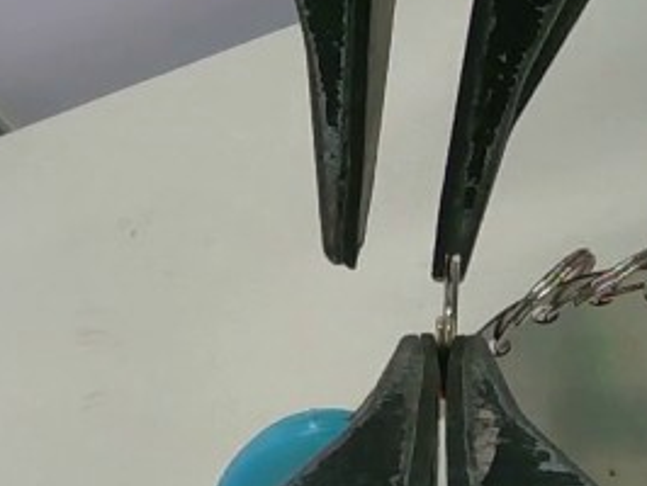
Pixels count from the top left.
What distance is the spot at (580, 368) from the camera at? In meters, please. Roughly 0.146 meters
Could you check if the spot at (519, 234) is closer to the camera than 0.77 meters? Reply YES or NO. YES
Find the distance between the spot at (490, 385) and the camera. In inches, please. Roughly 4.7 inches
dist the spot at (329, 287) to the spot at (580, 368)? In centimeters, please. Roughly 31.6 centimeters
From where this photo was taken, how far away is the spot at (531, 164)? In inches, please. Roughly 17.6 inches
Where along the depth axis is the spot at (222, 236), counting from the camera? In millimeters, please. Roughly 538 millimeters
